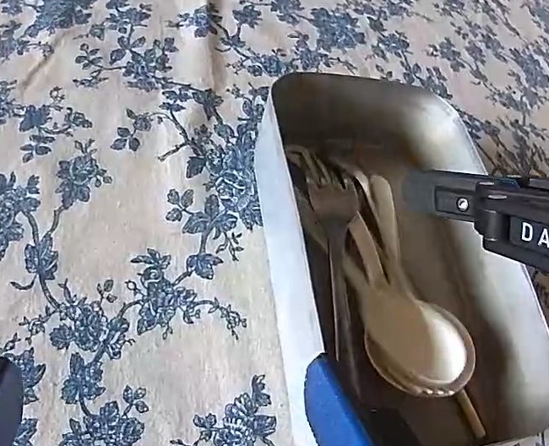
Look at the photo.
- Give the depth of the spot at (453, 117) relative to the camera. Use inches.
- The camera is 11.8 inches from the spot at (453, 117).
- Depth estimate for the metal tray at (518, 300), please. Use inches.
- 9.6 inches or so.
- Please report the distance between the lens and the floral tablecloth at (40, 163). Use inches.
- 10.8 inches, roughly.
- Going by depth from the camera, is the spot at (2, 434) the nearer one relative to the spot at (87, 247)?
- yep
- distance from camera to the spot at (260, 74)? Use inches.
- Roughly 14.3 inches from the viewpoint.
